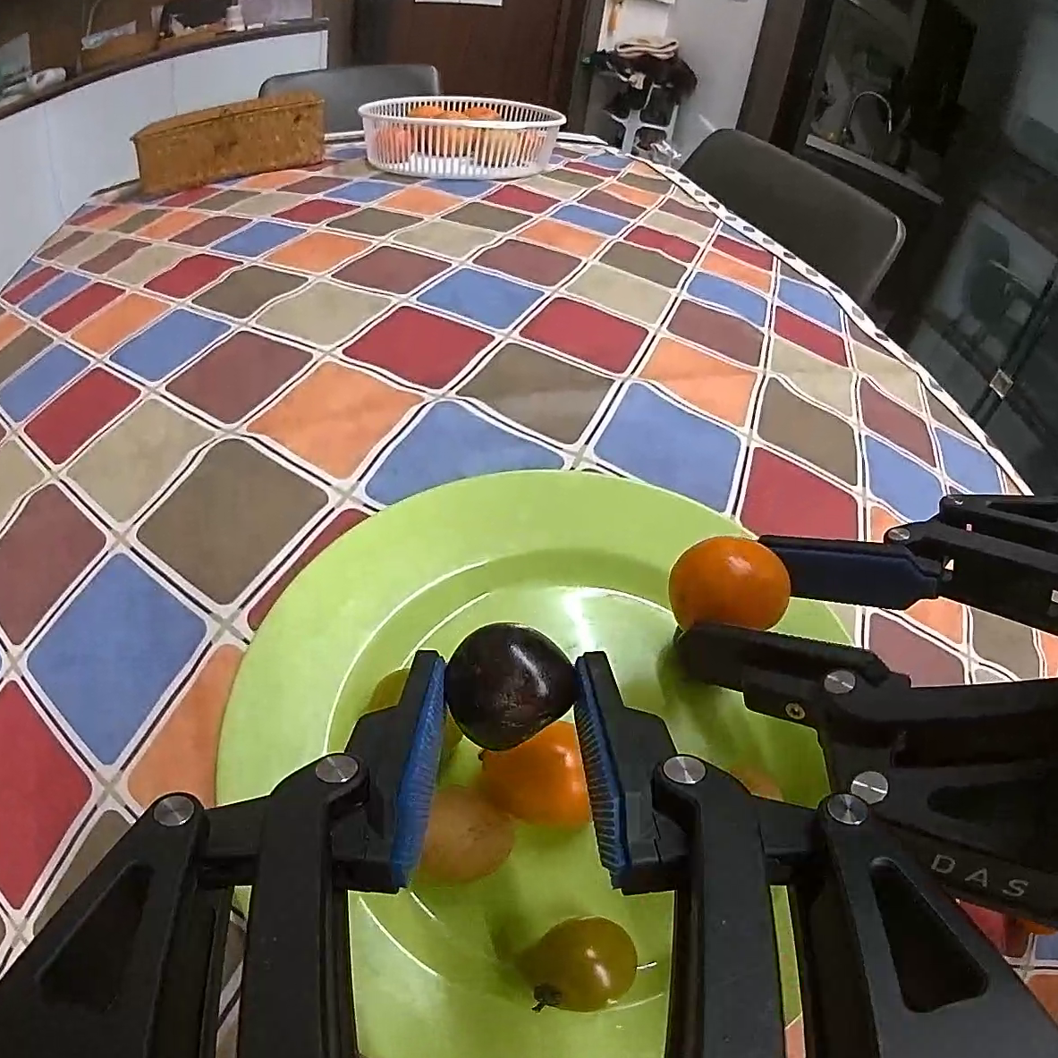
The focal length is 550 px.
To get the white plastic basket at column 513, row 143 over to the green plate at column 572, row 554, would it have to move closer to the camera or farther from the camera? Closer.
Would getting the green plate at column 572, row 554 to the small dark fruit at column 508, row 680 involve moving it closer to the camera or farther from the camera? Closer.
Direction in the image for moving the small orange fruit at column 722, row 579 to the white plastic basket at column 513, row 143? Answer up or down. Up.
Which way should someone move the small orange fruit at column 722, row 579 so it appears centred left-to-right in the photo, with the camera unchanged? Left.
